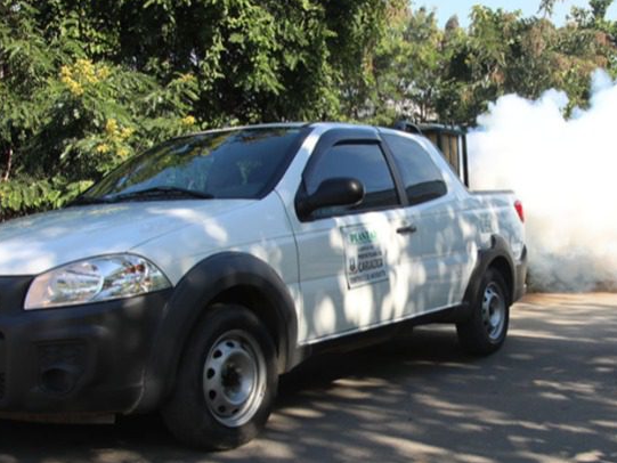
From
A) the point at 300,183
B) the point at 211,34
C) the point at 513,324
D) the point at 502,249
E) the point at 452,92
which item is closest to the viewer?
the point at 300,183

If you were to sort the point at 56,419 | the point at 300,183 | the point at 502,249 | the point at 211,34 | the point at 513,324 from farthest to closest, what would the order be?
the point at 211,34
the point at 513,324
the point at 502,249
the point at 300,183
the point at 56,419

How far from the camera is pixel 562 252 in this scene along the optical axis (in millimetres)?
13291

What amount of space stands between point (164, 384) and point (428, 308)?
2.52 metres

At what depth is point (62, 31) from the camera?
11.6 metres

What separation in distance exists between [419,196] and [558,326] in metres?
3.26

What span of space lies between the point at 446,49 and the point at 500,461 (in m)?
25.9

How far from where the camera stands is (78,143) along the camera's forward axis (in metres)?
9.61

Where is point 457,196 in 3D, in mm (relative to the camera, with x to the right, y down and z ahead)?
(1179, -274, 6905)

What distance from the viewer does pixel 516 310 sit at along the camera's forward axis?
10.4 meters

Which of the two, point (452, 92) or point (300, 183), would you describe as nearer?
point (300, 183)

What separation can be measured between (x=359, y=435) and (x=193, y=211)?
5.18 feet

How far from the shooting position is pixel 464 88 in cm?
2781

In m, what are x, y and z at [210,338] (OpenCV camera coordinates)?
(-0.50, 0.55, 4.60)

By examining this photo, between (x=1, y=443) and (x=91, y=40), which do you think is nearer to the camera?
(x=1, y=443)

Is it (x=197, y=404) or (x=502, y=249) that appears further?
(x=502, y=249)

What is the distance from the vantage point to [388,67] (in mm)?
28142

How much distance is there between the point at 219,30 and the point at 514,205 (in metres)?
5.54

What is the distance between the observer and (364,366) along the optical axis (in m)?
6.92

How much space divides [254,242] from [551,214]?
381 inches

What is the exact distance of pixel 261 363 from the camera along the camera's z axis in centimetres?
491

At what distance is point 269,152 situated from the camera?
5614mm

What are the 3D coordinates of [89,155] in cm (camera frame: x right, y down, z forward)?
(-228, -78, 968)
